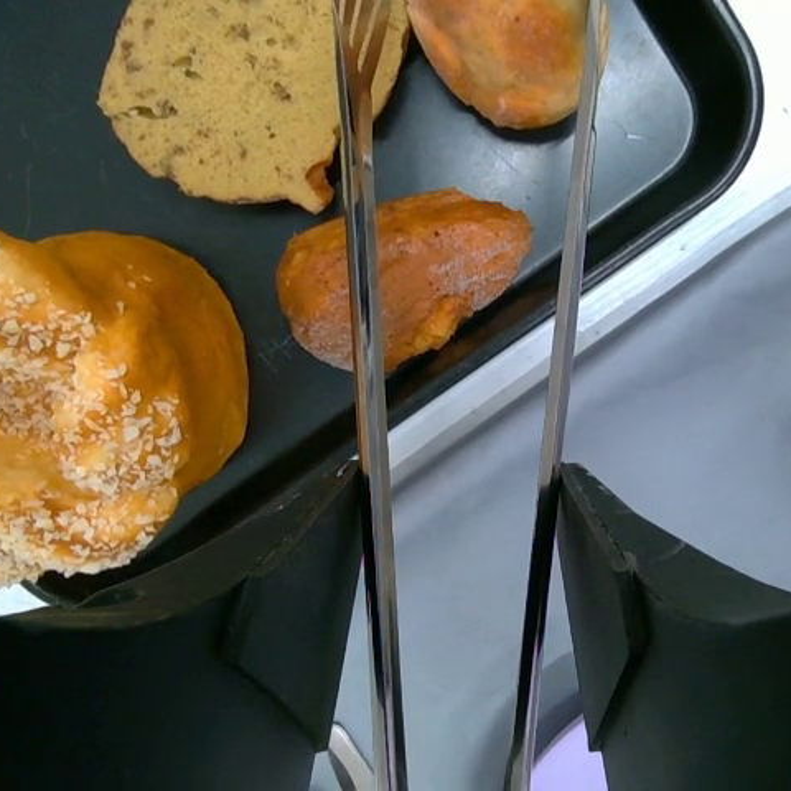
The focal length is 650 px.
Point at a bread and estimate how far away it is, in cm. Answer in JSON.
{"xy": [99, 366], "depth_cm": 18.1}
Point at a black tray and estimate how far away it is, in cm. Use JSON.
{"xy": [40, 165], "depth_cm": 24.8}
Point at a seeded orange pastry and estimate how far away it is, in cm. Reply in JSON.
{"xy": [508, 56], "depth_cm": 19.2}
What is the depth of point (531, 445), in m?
0.26
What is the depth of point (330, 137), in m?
0.22
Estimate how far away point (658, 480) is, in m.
0.26
